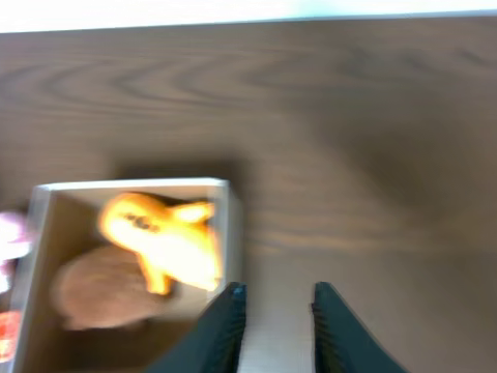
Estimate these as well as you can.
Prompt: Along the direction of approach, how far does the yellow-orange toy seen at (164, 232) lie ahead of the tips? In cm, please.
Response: 22.2 cm

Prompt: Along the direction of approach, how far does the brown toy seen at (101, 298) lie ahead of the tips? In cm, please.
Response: 17.6 cm

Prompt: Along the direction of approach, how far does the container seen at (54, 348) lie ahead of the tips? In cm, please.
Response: 16.8 cm

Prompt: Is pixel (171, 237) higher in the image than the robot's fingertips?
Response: yes

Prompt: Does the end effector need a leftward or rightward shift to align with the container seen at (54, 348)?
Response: left

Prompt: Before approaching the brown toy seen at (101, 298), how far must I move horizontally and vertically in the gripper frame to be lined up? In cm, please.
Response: 17.2 cm left, 16.4 cm down

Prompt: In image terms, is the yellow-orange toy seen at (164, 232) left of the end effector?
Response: yes

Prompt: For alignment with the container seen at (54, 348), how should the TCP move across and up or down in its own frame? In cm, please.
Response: 23.1 cm left, 22.4 cm down

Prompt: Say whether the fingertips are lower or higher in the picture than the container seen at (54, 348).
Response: higher

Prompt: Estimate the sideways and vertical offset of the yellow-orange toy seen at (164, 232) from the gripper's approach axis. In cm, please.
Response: 11.8 cm left, 11.7 cm down

